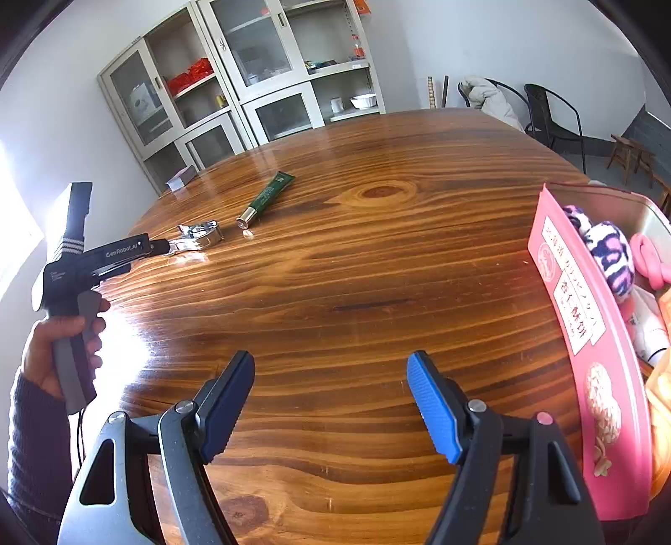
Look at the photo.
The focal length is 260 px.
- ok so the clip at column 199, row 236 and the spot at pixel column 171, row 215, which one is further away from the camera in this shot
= spot at pixel column 171, row 215
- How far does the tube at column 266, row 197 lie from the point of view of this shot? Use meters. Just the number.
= 0.323
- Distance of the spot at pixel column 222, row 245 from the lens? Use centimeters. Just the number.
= 29.8
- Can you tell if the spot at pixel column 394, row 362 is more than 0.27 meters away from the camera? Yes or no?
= no
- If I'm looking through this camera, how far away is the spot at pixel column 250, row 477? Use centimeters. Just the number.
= 11.6
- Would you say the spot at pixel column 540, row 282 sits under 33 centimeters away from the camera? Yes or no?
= yes
